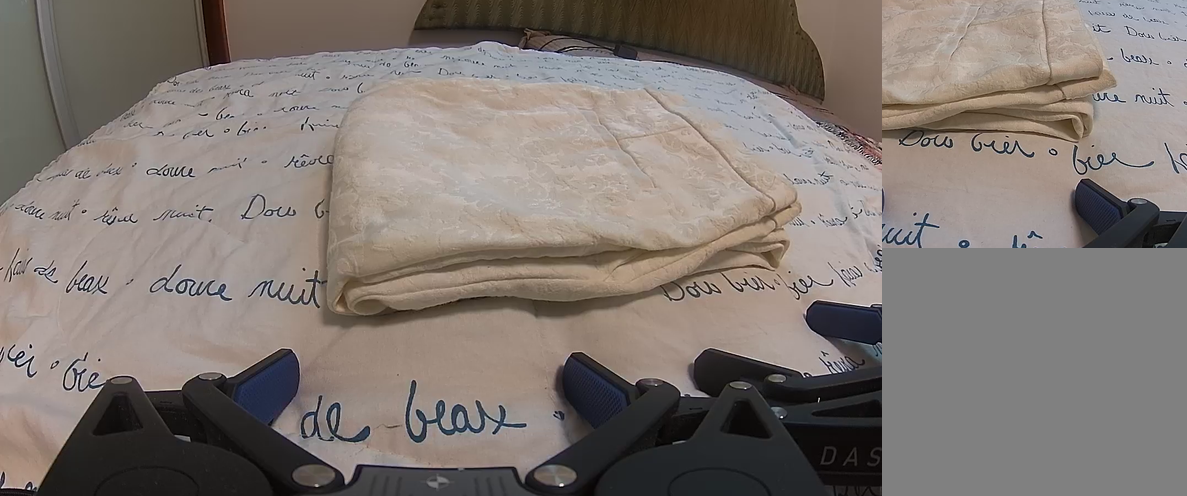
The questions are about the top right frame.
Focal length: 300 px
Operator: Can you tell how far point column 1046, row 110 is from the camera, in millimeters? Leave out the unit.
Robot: 185
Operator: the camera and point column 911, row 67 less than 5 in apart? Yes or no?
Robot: No.
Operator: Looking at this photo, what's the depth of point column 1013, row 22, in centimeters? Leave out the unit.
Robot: 24.4
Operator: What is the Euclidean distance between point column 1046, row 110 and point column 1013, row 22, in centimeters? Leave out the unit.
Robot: 10.1
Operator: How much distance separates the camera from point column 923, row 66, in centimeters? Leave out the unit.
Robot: 19.5
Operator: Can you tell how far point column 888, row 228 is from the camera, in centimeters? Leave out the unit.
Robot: 12.7
